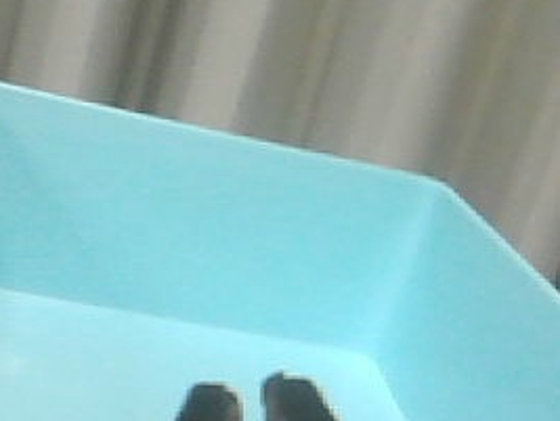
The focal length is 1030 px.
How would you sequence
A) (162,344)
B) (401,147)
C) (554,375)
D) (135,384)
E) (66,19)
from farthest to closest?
1. (401,147)
2. (66,19)
3. (162,344)
4. (135,384)
5. (554,375)

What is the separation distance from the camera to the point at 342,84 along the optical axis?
2.289 feet

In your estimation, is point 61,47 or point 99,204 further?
point 61,47

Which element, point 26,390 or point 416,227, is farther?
point 416,227

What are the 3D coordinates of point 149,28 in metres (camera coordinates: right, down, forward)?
(-0.084, -0.117, 0.663)

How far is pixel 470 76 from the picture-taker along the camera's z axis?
0.70m

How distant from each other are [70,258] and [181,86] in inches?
9.04

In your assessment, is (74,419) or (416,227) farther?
(416,227)

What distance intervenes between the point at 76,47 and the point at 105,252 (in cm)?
20.7

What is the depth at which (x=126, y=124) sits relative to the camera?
0.46 metres

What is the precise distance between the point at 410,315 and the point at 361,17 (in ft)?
0.87

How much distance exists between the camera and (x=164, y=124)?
463 millimetres

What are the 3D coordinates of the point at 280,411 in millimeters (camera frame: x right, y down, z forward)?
(0, 20, 104)

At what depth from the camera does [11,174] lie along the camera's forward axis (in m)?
0.46

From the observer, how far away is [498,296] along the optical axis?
409 mm

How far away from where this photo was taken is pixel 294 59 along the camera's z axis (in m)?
0.67

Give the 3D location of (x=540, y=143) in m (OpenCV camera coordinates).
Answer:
(0.180, -0.046, 0.722)

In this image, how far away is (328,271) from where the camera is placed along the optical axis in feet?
1.63

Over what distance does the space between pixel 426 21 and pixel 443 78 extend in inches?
1.51

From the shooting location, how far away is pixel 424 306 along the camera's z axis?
0.47m

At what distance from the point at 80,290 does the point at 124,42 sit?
22.4 centimetres

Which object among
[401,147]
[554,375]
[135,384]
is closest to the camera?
[554,375]

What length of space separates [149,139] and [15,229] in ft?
0.24
